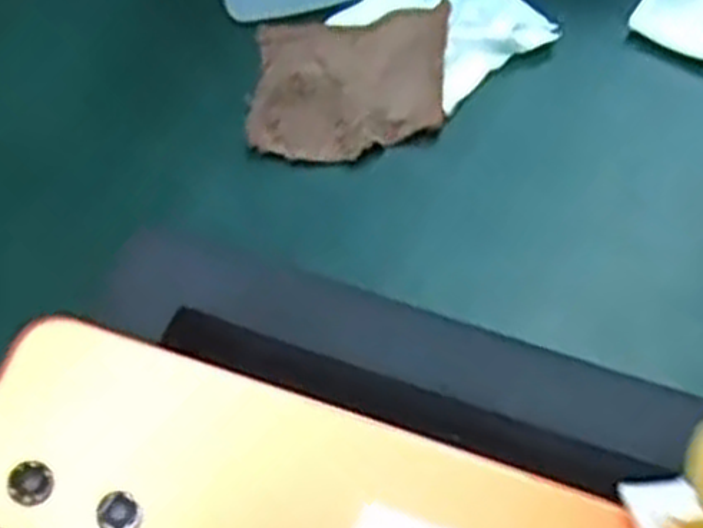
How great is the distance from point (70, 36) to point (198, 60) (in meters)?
0.041

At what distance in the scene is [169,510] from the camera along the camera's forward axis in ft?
0.780

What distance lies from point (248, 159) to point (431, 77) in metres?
0.060

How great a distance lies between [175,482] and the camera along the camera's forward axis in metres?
0.241

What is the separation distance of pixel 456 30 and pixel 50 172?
0.427 ft

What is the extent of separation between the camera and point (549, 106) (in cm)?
34.1

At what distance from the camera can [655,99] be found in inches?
13.50

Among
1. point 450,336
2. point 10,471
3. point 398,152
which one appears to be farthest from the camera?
point 398,152

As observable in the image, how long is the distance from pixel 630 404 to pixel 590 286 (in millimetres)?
56

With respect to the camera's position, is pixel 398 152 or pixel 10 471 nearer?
pixel 10 471

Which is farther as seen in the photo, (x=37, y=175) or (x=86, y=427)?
(x=37, y=175)

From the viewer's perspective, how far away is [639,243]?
313 mm

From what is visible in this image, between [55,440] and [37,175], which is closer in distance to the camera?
[55,440]

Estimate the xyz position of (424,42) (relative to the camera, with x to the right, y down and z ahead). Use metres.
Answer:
(0.022, -0.067, 0.341)

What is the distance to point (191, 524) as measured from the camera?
0.237 meters

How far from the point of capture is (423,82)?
33.7 cm

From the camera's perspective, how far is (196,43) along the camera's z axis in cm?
35.3

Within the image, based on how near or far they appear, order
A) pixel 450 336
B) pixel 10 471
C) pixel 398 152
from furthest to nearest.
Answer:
pixel 398 152 > pixel 450 336 > pixel 10 471

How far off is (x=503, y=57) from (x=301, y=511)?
16.8 cm

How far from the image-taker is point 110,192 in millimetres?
331

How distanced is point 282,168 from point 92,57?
7.3 centimetres

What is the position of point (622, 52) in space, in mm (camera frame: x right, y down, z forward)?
(85, -67, 351)

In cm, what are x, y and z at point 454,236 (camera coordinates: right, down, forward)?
(2.9, -0.8, 30.8)
